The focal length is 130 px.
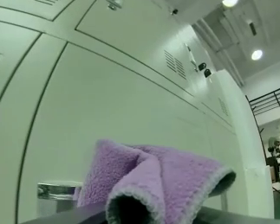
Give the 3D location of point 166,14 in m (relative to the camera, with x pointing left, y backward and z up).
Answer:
(-0.113, -0.511, 0.424)

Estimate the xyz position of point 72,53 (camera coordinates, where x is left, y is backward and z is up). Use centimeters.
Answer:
(7.2, -12.9, 6.4)

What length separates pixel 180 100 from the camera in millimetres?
232

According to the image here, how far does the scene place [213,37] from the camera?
12.862 ft

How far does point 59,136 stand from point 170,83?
0.198m

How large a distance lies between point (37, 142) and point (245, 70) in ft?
23.092

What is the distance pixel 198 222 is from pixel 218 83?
24.66 inches

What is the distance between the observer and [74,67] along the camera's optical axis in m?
0.124

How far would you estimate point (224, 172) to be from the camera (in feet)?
0.186

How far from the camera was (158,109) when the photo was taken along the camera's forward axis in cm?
18.0

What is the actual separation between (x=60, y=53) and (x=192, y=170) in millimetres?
155

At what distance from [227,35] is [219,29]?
1.295 ft

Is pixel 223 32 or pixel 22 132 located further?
pixel 223 32

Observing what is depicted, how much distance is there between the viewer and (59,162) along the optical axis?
8.1 cm

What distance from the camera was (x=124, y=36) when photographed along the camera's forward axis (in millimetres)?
209

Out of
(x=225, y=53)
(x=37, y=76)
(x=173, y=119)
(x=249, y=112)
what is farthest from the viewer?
(x=225, y=53)

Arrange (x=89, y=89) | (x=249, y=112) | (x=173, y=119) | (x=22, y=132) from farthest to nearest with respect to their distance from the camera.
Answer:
(x=249, y=112) > (x=173, y=119) > (x=89, y=89) > (x=22, y=132)

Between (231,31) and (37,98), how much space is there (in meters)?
5.641

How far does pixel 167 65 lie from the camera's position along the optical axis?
0.862 ft

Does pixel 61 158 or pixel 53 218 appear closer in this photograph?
pixel 53 218

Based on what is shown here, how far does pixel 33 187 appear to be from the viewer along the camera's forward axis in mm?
63

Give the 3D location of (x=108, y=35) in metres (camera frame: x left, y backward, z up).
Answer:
(0.045, -0.183, 0.116)

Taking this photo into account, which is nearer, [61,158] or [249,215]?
[61,158]
